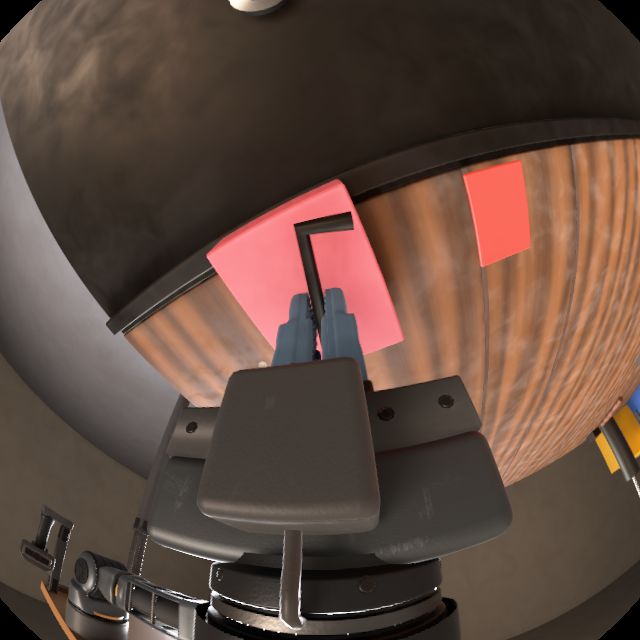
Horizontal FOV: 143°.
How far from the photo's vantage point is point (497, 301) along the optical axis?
0.753 feet

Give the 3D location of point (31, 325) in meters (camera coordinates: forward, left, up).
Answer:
(1.211, 2.559, -0.049)

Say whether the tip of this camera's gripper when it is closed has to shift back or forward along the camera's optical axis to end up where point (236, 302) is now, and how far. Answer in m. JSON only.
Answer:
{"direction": "forward", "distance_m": 0.071}

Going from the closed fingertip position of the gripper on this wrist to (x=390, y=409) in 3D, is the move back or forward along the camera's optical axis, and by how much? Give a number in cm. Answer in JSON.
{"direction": "back", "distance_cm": 9.2}

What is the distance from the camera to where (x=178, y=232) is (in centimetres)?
18.9

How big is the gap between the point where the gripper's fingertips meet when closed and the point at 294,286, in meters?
0.027

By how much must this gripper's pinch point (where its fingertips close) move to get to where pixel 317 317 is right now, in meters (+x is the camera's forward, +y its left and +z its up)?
(-0.008, 0.002, -0.005)

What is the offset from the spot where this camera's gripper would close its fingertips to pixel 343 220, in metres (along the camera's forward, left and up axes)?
(-0.041, -0.011, 0.042)

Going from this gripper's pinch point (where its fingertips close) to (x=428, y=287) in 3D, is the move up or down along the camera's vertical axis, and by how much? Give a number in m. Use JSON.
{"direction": "up", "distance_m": 0.024}

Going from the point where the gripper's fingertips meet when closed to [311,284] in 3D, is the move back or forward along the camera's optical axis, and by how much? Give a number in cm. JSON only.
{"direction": "back", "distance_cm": 2.1}

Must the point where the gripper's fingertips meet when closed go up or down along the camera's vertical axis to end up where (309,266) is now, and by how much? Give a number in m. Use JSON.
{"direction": "up", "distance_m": 0.021}

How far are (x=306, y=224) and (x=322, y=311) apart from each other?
0.052 m

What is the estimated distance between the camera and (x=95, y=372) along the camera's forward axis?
1489 mm

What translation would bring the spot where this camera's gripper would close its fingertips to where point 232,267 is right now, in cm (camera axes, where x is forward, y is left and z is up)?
(0.3, 5.9, 2.9)

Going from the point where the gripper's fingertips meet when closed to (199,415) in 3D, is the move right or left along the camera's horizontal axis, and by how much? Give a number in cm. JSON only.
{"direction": "left", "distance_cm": 4.1}

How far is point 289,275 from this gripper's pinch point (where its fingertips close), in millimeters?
31

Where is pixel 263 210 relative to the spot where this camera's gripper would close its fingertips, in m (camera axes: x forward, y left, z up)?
(0.015, 0.042, 0.074)

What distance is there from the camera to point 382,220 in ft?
0.612

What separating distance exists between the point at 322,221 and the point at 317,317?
0.186 feet
